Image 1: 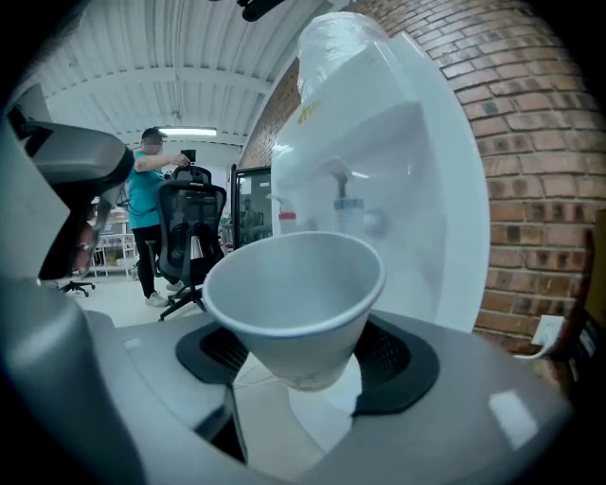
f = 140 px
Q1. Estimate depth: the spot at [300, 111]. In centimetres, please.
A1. I'd estimate 16.4 centimeters.

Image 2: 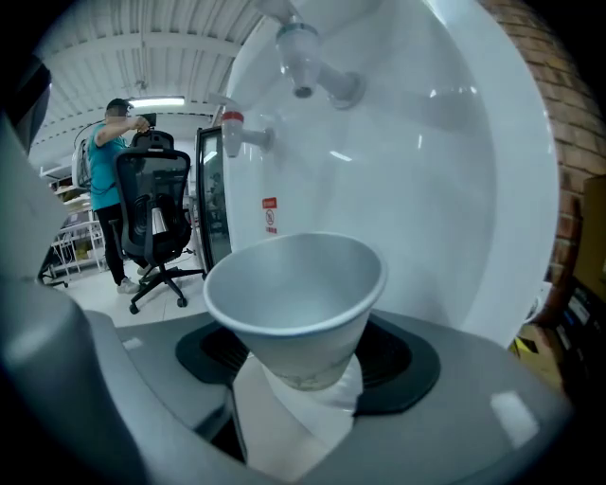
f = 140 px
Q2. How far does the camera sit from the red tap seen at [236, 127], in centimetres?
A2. 11.1 centimeters from the camera.

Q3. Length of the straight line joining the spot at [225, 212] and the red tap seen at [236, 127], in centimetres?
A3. That's roughly 66.6 centimeters.

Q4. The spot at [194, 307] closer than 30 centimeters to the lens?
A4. No

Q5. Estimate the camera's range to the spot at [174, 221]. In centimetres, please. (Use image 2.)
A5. Its depth is about 73.4 centimeters.

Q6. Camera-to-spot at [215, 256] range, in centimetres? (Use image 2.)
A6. I'd say 72.8 centimeters.

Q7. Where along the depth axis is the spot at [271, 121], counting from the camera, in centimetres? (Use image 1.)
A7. Somewhere near 131.7 centimeters.

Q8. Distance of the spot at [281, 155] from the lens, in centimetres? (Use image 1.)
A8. Approximately 22.1 centimeters.

